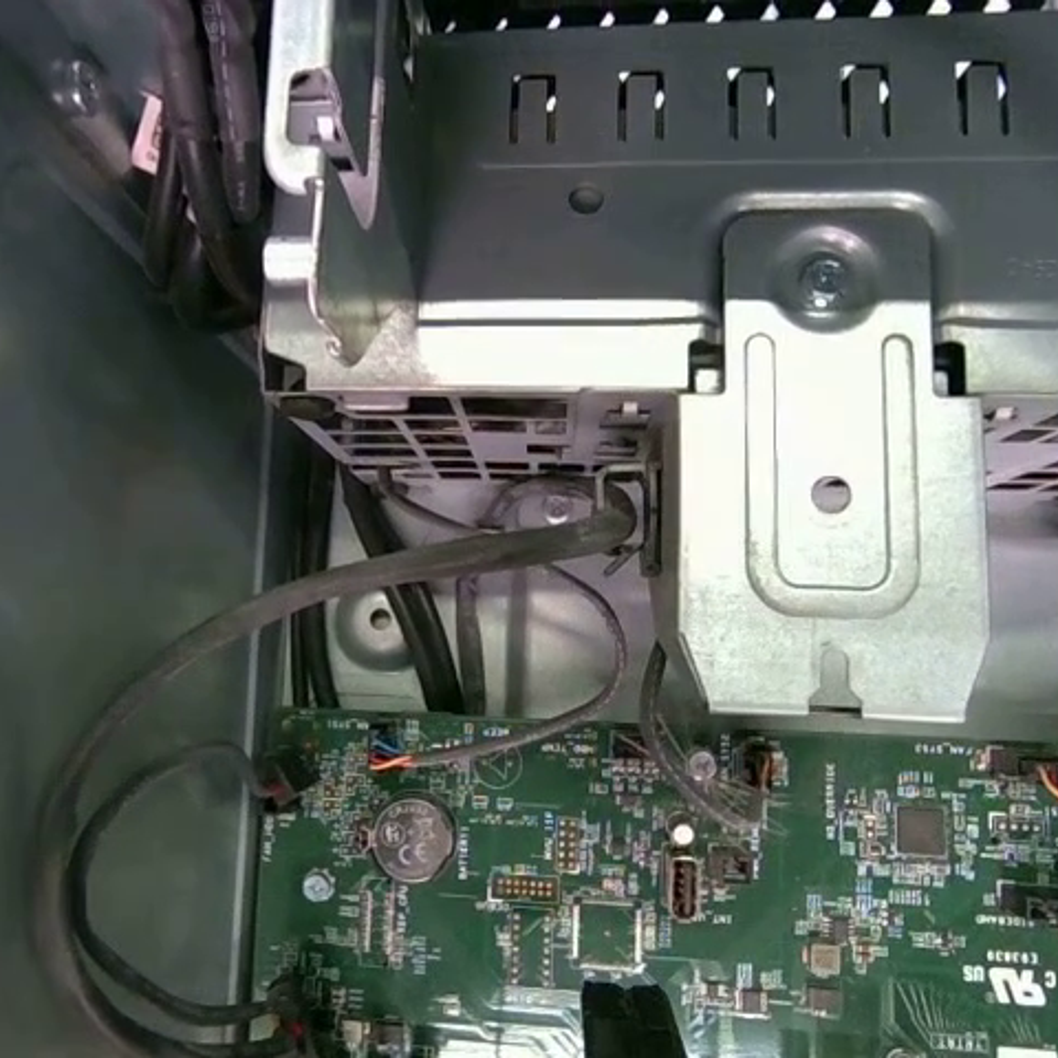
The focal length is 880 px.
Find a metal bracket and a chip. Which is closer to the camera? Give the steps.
Metal bracket: pixel (825, 474), depth ≈ 13.5 cm
Chip: pixel (920, 821), depth ≈ 21.8 cm
Depths: 13.5 < 21.8
Closer: metal bracket
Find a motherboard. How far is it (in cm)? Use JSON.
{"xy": [929, 898], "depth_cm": 21.8}
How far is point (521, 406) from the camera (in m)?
0.147
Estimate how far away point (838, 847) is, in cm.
21.8
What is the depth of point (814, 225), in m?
0.136
